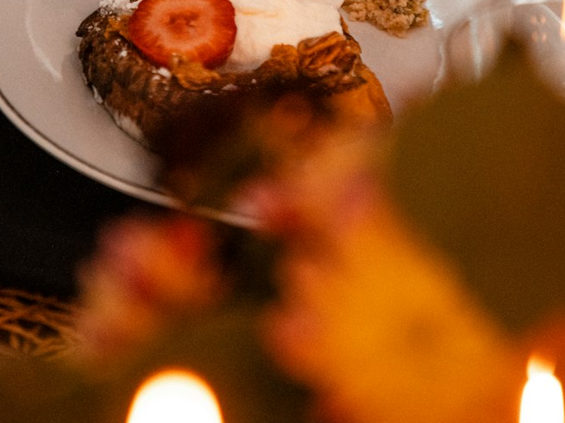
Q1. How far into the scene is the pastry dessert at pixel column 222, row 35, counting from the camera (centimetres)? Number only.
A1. 58.0

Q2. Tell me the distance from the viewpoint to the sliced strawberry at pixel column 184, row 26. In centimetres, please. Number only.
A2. 58.4

